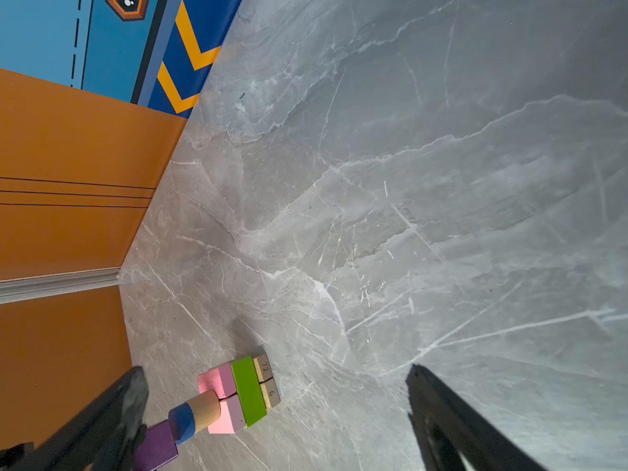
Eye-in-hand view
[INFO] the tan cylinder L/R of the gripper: left
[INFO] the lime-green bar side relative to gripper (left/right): left
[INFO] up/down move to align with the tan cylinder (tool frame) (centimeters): 19.0 down
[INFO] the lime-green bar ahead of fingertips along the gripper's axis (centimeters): 13.6
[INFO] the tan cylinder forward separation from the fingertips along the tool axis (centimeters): 10.9
